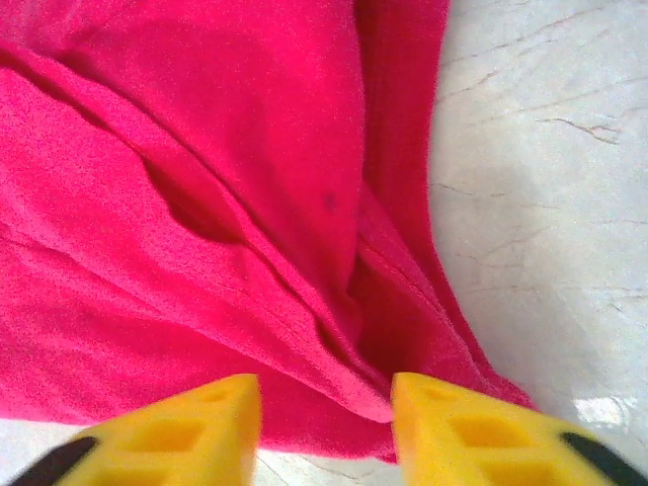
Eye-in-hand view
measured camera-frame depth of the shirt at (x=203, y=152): 14.1cm
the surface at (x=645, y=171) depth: 11.3cm
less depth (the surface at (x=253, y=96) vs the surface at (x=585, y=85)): The surface at (x=585, y=85)
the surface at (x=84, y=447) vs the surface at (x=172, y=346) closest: The surface at (x=84, y=447)
